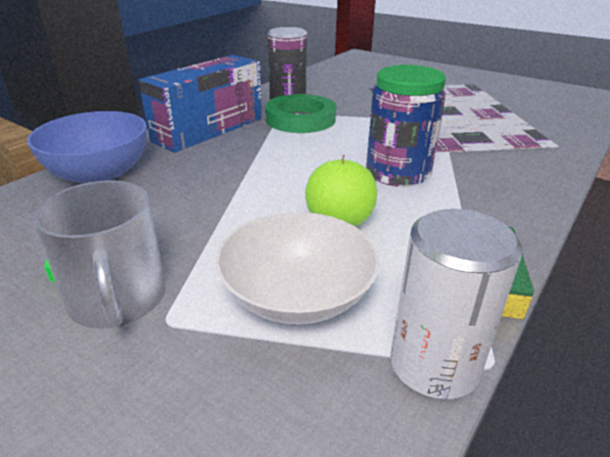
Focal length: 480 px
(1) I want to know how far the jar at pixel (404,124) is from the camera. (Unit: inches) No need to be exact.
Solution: 22in.
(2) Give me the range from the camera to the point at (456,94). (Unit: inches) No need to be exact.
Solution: 35in.
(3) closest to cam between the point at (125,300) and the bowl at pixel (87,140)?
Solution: The point at (125,300).
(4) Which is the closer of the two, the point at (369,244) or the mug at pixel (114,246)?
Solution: The mug at pixel (114,246).
